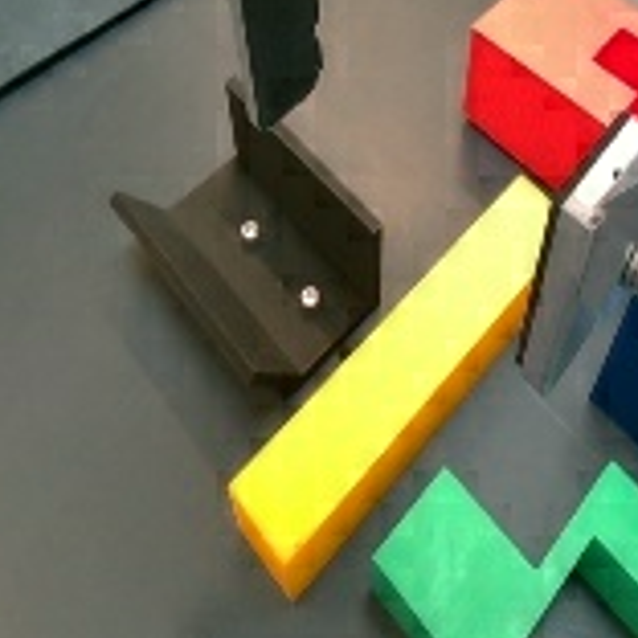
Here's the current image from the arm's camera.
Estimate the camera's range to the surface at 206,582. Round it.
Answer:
11 in.
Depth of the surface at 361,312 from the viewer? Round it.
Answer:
14 in.
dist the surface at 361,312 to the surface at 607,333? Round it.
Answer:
5 in.
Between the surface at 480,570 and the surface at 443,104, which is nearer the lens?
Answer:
The surface at 480,570.
